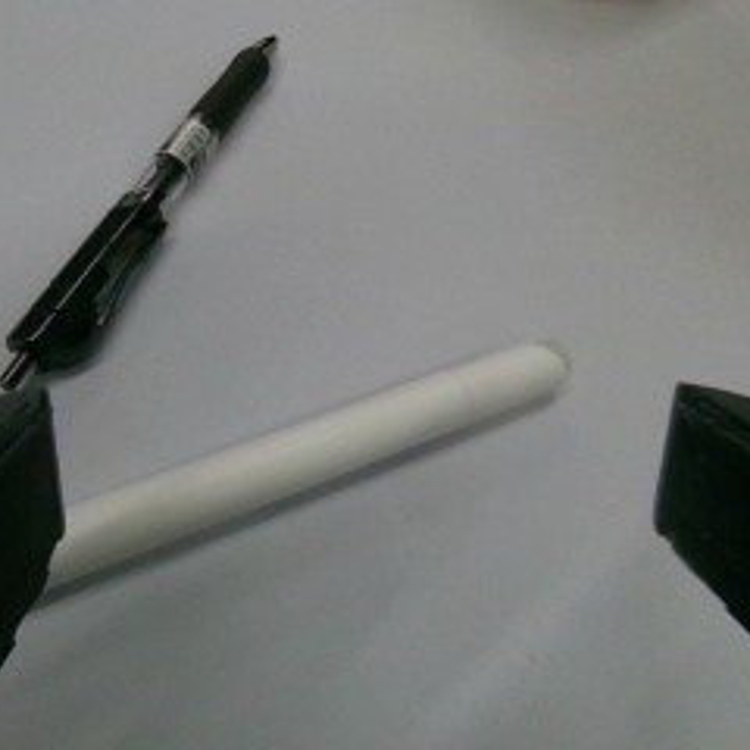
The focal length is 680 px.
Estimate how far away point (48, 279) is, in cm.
16.3
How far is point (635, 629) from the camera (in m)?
0.131
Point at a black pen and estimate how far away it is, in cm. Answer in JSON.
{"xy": [54, 335], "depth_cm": 14.4}
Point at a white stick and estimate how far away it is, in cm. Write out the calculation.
Pixel: (229, 482)
Endpoints: (291, 429), (313, 487)
Size in the image = √((313 − 291)² + (487 − 429)²) = 62 px
Physical size ≈ 1.2 cm
Distance = focal length × physical size ÷ size in the image = 680 × 1.2 ÷ 62 = 13.2 cm
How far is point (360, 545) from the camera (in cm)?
13.5
